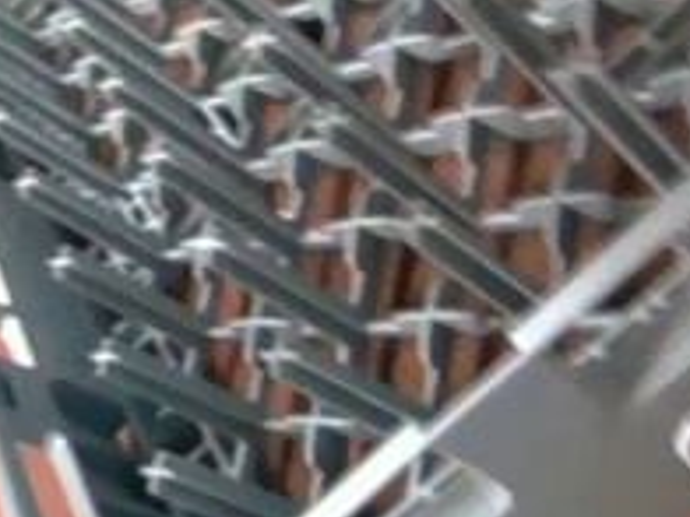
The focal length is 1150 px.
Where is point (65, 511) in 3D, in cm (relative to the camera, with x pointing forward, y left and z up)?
(40.2, 10.0, -9.2)

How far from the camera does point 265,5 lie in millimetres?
509

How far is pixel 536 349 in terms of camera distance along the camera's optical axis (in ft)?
0.923

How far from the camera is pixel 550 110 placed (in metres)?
0.412

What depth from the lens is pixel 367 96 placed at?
0.486m

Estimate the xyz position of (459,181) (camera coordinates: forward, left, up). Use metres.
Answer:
(0.438, -0.038, 0.027)

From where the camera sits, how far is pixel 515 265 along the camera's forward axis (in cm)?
40.1

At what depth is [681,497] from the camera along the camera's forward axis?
0.341 meters

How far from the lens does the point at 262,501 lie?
0.413m

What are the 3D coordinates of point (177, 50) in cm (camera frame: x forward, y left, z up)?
(54.7, 7.9, 9.8)

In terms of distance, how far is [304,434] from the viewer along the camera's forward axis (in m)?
0.416

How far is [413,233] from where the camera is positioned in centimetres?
39.1

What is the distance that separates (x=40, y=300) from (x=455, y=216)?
18.4 centimetres
